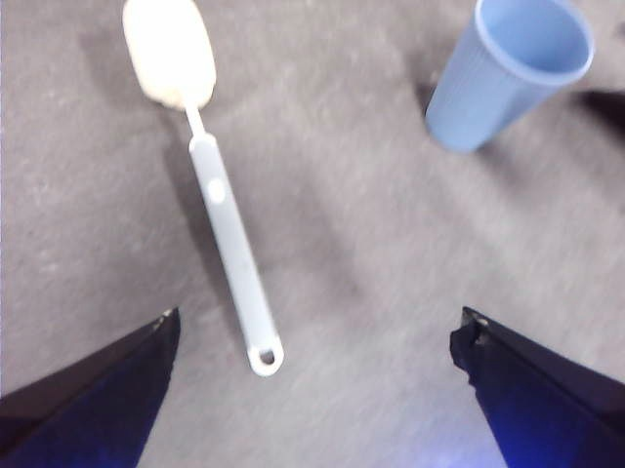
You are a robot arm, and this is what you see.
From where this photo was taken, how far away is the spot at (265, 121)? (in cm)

Seen from the camera, the spot at (265, 121) lies at a depth of 35 centimetres.

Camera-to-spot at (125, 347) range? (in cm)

The estimated depth of the spot at (125, 347) from the camera is 9 centimetres.

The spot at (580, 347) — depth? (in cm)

The spot at (580, 347) appears at a camera distance of 33 centimetres.

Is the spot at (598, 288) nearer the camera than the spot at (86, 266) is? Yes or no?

no

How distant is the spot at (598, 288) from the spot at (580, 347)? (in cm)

Straight-line distance, the spot at (580, 347) to the spot at (598, 288): 5 centimetres.

